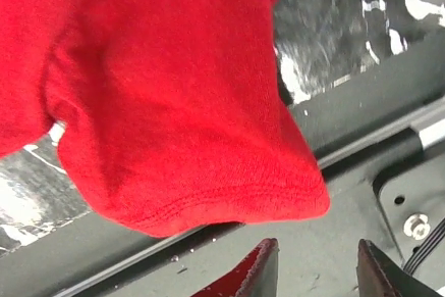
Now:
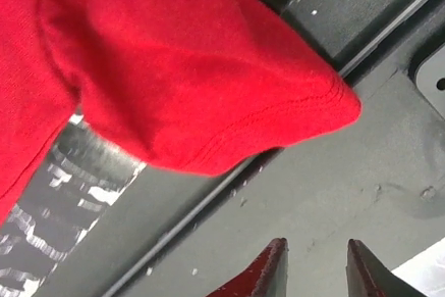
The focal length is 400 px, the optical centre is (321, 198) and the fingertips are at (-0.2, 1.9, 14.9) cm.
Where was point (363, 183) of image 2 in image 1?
[305, 270]
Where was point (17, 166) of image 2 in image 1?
out of view
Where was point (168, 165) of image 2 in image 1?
[119, 218]
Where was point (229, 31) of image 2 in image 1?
[254, 114]
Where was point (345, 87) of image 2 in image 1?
[324, 184]
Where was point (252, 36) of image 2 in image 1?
[271, 123]
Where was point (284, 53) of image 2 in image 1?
[294, 145]
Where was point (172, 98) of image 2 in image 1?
[160, 154]
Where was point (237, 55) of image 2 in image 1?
[249, 135]
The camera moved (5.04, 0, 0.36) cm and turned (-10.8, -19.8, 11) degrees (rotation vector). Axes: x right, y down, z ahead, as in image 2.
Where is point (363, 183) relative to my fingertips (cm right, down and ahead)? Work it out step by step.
Match in image 1: (305, 270)
Lens distortion: small
With the camera's turn undone = (305, 270) rotated by (10.8, 19.8, -11) degrees = (453, 183)
Parallax in x = 453 - 363 = 90 px
Pixels from centre = 453 - 321 = 132 px
Depth = (focal length * move right - pixels from centre * move ahead) / parallax = (400 * 5.04 - 132 * 0.36) / 90 = (2016 - 47.52) / 90 = 1968.48 / 90 = 21.9 cm
Right of the camera = (x - centre x) * depth / focal length = (363 - 321) * 21.9 / 400 = 2.3 cm
Down from the camera = (y - centre y) * depth / focal length = (183 - 198) * 21.9 / 400 = -0.8 cm
Offset = (right, down, depth) - fingertips = (2.3, -0.8, 21.9) - (-0.2, 1.9, 14.9) = (2.5, -2.7, 7.0) cm
Would the fingertips close on that exact spot? no
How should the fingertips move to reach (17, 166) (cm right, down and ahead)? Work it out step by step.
Match in image 1: out of view, so can't triangulate
Depth by eye ~ 19.0 cm
Right of the camera ~ -14.7 cm
Down from the camera ~ -1.5 cm
Offset = (right, down, depth) - fingertips = (-14.7, -1.5, 19.0) - (-0.2, 1.9, 14.9) = (-14.5, -3.4, 4.1) cm
Would the fingertips close on that exact spot? no
